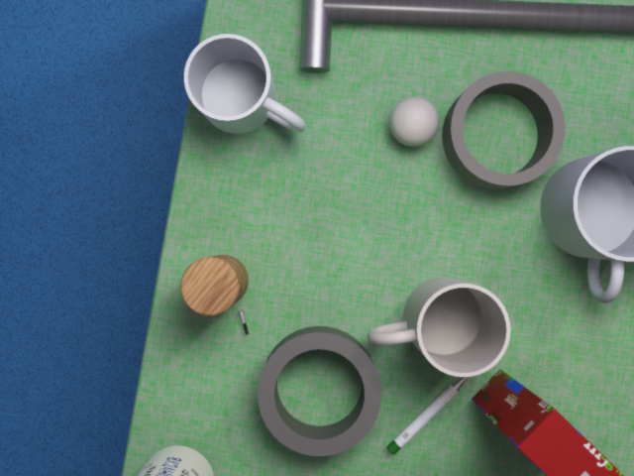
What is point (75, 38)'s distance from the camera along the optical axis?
1.435m

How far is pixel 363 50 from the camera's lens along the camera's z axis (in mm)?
714

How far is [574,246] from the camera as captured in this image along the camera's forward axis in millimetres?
668

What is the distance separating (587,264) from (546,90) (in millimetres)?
163

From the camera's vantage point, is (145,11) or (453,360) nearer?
(453,360)

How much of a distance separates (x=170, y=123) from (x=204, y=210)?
76.1 cm

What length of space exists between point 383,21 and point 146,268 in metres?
0.862

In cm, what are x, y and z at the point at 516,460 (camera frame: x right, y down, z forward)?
(18.0, 20.0, 71.5)

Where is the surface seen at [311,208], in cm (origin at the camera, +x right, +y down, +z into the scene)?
(-0.5, -2.6, 71.5)

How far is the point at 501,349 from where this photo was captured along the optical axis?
0.615 meters

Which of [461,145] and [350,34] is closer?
[461,145]

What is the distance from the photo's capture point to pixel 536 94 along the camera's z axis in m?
0.669

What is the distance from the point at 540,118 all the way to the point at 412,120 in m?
0.118

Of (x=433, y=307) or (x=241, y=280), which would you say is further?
(x=433, y=307)

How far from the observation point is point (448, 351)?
71.1 centimetres

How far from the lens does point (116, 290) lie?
143.6cm

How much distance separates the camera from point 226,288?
62.6 centimetres

